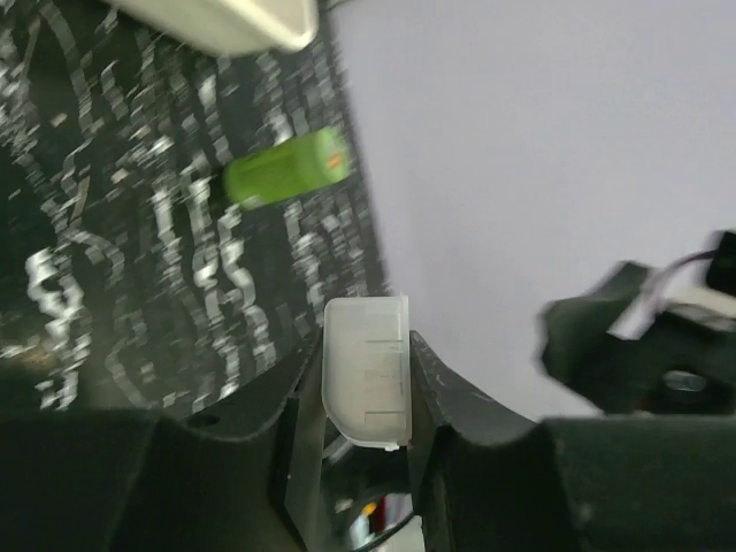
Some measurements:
- Of point (464, 238) and point (620, 285), which is a longer way from the camera?
- The more distant is point (464, 238).
- Of point (452, 377) and point (122, 55), which is a longer way from the camera?
- The more distant is point (122, 55).
- Of point (116, 280) and point (199, 83), which is a longer way from the camera?
- The more distant is point (199, 83).
- I need the actual distance from point (620, 285) to point (464, 238), not the on-screen one.
- Approximately 496 millimetres.
- Give the depth of point (246, 170) relative to the camera.
- Its depth is about 419 millimetres.
- how far away is point (246, 170) from point (199, 83)
- Around 94 millimetres.
